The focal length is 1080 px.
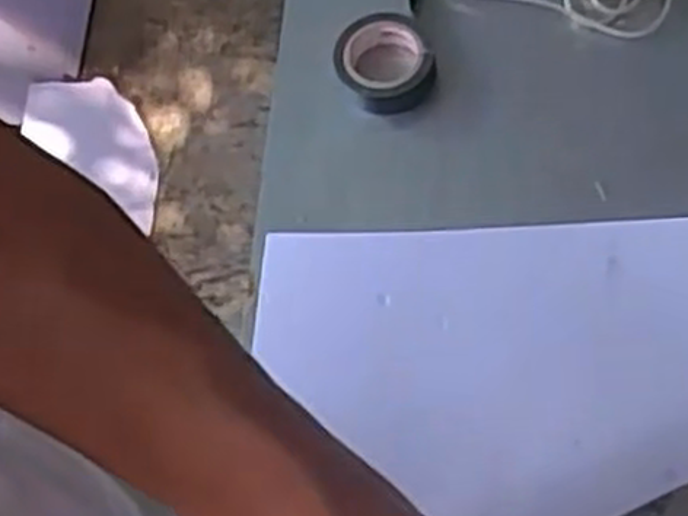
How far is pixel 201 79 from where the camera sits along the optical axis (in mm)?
1533

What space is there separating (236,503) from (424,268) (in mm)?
258

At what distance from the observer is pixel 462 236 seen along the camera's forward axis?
0.55 metres

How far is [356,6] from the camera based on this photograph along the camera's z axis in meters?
0.59

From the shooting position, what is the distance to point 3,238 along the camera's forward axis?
0.33 metres

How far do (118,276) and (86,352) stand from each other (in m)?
0.03

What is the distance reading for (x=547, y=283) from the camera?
53.8cm

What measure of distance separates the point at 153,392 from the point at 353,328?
0.24 m

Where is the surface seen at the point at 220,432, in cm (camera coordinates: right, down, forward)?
(-3.3, 4.6, 30.4)

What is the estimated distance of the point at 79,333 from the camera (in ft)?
1.05

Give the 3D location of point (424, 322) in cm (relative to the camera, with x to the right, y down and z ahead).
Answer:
(4.0, 3.1, 54.0)

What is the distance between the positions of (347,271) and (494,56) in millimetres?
150

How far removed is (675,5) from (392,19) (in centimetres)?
15.7

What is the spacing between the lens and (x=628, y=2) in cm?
58.1

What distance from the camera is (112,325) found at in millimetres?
318

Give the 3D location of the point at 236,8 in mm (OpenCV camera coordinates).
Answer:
(-157, -367, 1574)

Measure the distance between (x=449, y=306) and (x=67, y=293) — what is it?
0.833ft

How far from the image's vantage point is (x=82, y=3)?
1.63 metres
